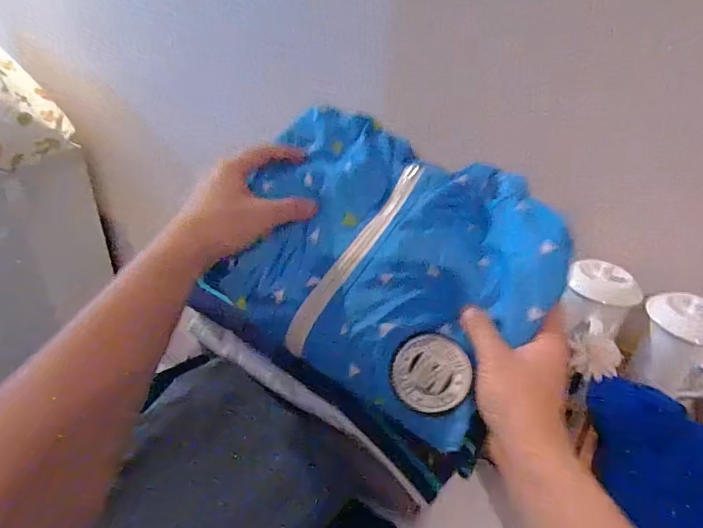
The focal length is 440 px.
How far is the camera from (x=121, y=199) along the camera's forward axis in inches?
59.47

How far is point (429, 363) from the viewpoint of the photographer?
0.31 metres

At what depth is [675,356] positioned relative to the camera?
16.10 inches

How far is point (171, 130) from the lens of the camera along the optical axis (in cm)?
153.7

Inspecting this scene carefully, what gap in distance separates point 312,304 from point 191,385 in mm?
144

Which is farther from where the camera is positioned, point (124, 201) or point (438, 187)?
point (124, 201)

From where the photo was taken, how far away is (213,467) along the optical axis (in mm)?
331

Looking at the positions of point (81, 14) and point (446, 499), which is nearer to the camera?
point (446, 499)

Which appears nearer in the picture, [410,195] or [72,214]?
[410,195]

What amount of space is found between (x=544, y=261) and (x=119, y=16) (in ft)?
4.54

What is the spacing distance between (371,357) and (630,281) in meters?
0.30

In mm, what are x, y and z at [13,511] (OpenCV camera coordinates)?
(-166, 122, 231)

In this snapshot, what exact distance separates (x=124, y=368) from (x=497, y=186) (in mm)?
301

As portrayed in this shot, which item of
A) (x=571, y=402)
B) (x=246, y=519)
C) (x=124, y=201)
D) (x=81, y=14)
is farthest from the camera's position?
(x=124, y=201)

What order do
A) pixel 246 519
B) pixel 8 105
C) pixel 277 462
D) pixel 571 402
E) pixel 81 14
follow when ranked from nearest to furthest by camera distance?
1. pixel 246 519
2. pixel 277 462
3. pixel 571 402
4. pixel 8 105
5. pixel 81 14

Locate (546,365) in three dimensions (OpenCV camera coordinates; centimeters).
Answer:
(13.1, 6.8, 28.8)

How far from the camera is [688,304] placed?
409mm

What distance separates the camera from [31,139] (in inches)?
41.56

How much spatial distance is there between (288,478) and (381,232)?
209 mm

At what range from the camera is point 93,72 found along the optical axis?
1.26 meters

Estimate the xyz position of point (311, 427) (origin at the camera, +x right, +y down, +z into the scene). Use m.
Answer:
(-0.034, 0.143, 0.392)

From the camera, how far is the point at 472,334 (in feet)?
1.03

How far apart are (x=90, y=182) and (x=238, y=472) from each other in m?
1.26
